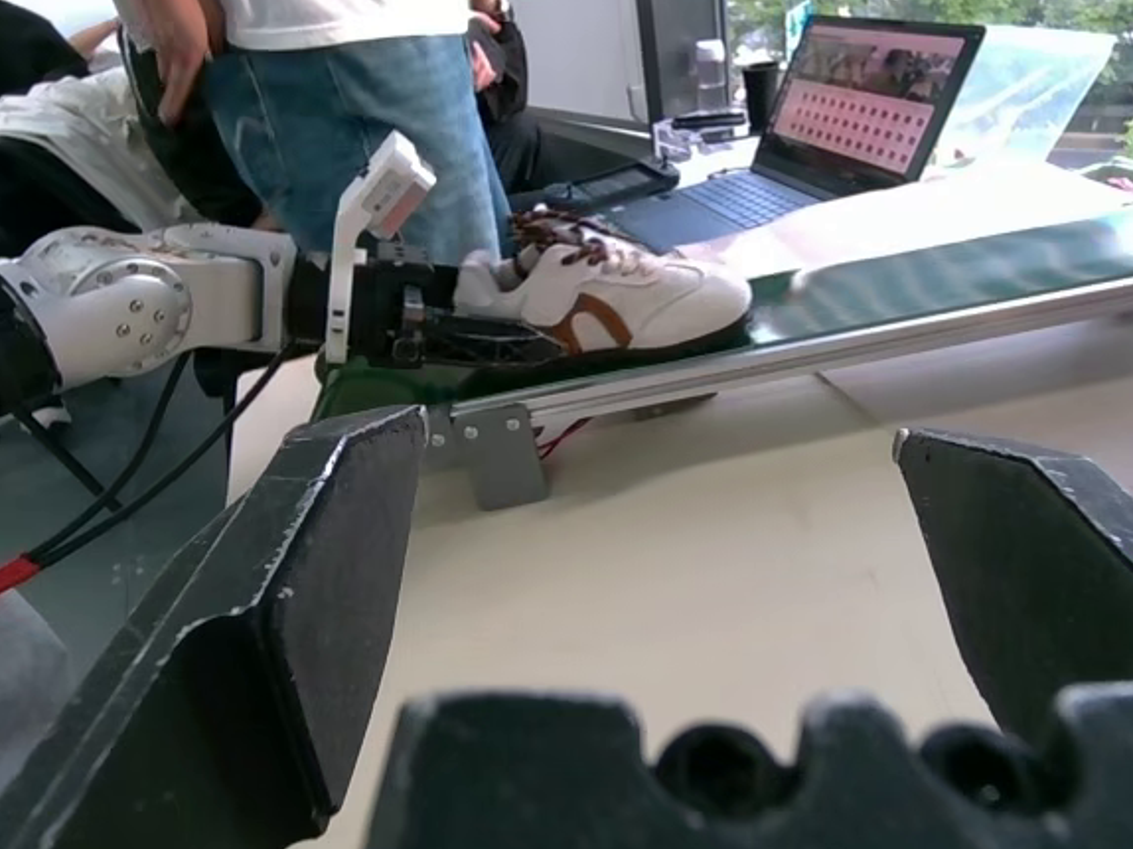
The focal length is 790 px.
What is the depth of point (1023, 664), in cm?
7.7
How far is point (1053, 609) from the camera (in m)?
0.073
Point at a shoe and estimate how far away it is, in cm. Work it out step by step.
Location: (579, 283)
Edge pixels: (483, 255), (731, 339)
Span in pixels = √((731 - 483)² + (339 - 255)²) = 262 px
Real span ≈ 13.9 cm
Distance = focal length × real span / span in pixels = 790 × 13.9 / 262 = 41.9 cm
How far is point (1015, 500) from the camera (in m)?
0.078
